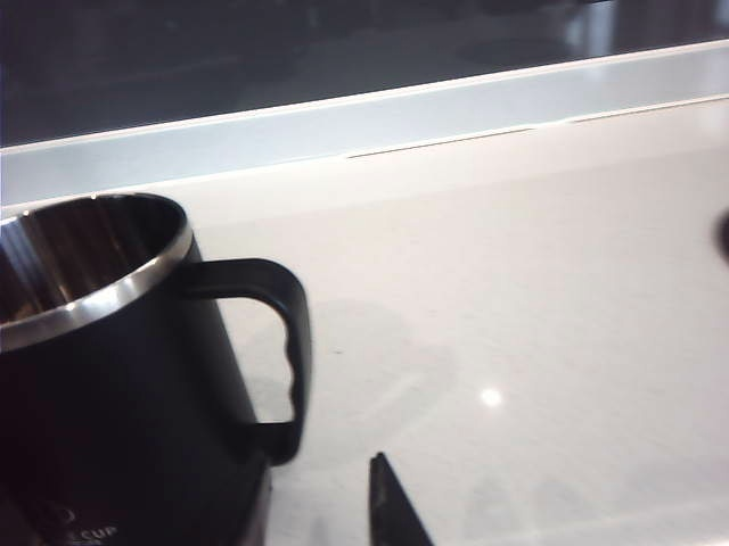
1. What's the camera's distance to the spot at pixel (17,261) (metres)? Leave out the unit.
0.176
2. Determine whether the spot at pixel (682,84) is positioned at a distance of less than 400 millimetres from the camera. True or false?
false
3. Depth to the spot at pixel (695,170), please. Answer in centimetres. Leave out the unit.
41.4
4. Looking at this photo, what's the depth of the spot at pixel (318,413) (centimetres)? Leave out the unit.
23.8
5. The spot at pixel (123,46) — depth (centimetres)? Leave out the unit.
47.2
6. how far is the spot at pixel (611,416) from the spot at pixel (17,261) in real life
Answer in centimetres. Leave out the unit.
23.3
